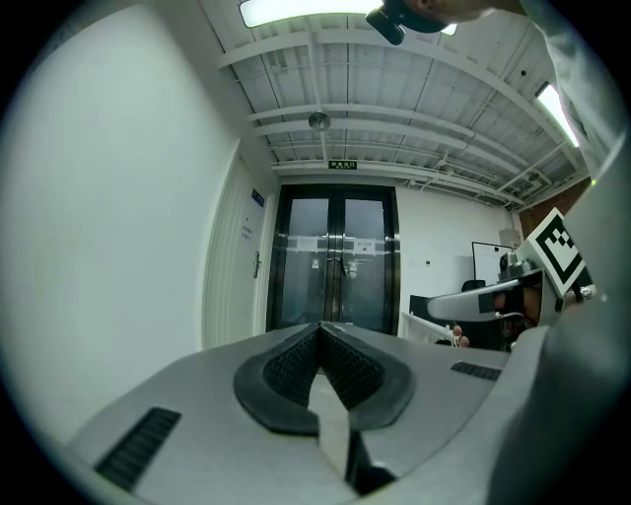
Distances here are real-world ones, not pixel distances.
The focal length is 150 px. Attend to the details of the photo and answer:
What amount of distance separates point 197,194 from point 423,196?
293.2 cm

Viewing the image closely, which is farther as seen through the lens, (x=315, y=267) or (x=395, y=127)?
(x=315, y=267)

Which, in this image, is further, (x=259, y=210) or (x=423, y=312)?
(x=259, y=210)

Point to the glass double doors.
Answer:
(334, 260)

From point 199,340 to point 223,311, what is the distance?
1.216ft

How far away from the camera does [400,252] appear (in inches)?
78.04

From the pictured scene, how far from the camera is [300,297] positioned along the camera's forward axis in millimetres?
2157

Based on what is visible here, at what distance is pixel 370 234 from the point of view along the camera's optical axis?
2.187m

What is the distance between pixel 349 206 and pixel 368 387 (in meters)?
2.430

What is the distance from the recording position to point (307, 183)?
2.333 meters

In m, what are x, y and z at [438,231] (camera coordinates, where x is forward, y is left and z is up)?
(1.961, -1.932, 0.325)

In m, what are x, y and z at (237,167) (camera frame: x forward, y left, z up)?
(1.251, 0.777, 0.834)

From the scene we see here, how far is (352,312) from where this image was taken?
201.1cm

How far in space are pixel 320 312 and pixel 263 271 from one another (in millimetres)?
998

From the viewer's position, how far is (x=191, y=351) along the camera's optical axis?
29.55 inches

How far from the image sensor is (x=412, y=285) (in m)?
1.883

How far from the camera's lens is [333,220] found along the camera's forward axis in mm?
2277
